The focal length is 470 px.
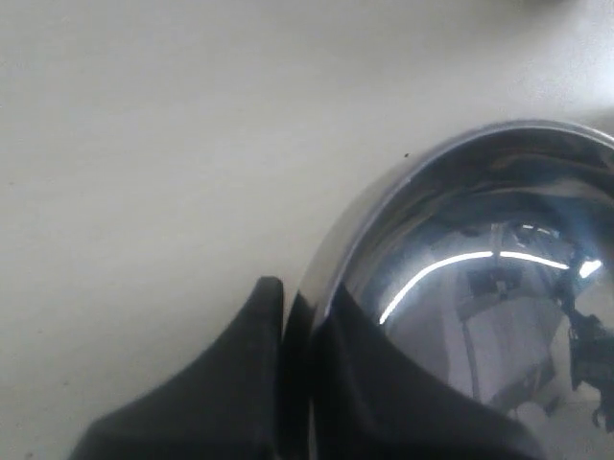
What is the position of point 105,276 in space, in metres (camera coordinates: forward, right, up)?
(0.159, -0.067, -0.023)

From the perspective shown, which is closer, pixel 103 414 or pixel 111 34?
pixel 103 414

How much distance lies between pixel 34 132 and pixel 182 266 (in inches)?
2.69

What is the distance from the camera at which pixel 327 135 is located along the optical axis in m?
0.199

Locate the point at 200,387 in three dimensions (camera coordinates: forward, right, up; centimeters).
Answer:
(6.9, -1.5, -2.6)

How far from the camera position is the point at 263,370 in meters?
0.076

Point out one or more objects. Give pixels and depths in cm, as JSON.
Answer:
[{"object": "smooth steel bowl", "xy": [479, 288], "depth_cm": 18.6}]

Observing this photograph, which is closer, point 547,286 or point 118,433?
point 118,433

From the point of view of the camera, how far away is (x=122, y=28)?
18.4cm

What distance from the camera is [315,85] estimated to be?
0.204 meters

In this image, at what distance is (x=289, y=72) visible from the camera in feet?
0.662

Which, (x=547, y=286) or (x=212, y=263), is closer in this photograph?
(x=212, y=263)

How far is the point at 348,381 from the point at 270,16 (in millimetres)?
174

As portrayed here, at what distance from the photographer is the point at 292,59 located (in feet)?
0.669

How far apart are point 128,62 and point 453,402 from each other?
166mm

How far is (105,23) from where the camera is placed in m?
0.182

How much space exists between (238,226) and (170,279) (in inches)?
1.21

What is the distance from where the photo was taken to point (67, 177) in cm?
16.4
